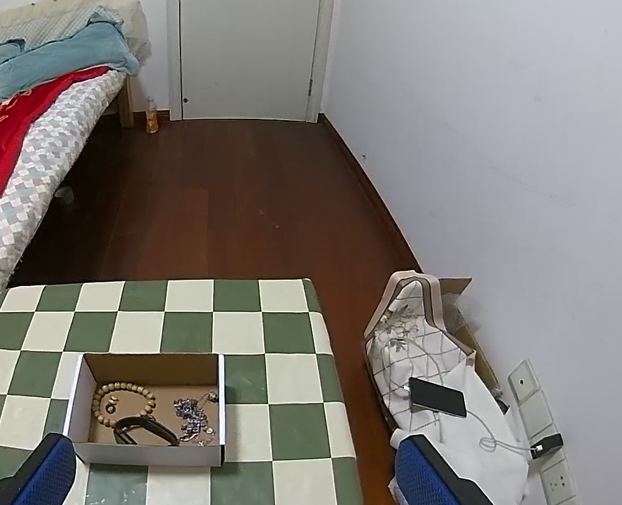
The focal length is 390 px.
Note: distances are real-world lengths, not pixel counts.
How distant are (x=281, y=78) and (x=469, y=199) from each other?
5.247ft

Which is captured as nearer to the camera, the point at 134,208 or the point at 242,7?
the point at 134,208

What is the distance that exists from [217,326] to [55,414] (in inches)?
10.58

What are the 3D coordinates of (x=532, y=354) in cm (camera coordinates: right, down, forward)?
(53.9, 20.7, 79.0)

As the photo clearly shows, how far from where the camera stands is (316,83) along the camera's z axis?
2291 millimetres

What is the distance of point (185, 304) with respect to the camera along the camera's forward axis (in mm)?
574

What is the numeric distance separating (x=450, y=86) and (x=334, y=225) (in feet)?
2.444

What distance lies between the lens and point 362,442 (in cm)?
89.7

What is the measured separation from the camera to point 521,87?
80.4cm

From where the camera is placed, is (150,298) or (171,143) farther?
(171,143)

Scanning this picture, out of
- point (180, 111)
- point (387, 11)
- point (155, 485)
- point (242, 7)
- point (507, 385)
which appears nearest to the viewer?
point (155, 485)

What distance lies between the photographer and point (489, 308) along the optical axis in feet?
3.178

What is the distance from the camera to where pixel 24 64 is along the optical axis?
140.6 centimetres

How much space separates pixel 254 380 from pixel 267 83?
6.990ft

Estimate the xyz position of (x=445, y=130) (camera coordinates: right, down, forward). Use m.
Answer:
(0.443, -0.405, 1.164)

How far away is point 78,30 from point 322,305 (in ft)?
6.307

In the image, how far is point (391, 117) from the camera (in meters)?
1.535

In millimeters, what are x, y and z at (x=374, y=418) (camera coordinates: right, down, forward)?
(183, 433, 958)

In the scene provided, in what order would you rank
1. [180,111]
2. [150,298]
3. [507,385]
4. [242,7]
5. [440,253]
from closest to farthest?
[150,298], [507,385], [440,253], [242,7], [180,111]

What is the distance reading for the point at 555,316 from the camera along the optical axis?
732 millimetres

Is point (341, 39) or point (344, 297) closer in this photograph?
point (344, 297)

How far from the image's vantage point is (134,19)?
1.692 metres

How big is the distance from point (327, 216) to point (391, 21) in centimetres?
91.9
